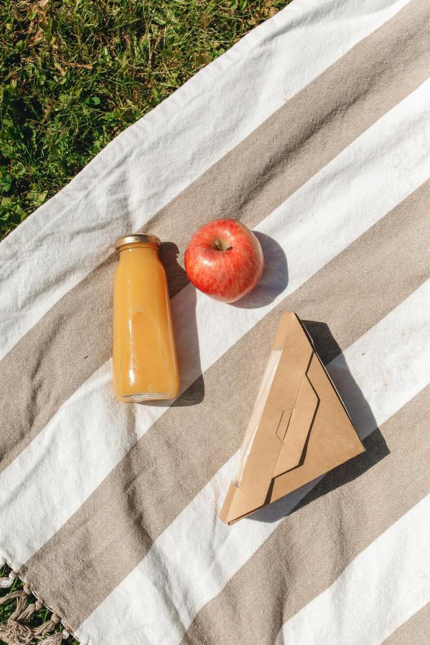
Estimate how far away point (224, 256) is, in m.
0.647
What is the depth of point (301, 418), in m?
0.649
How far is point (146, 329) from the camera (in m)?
0.652
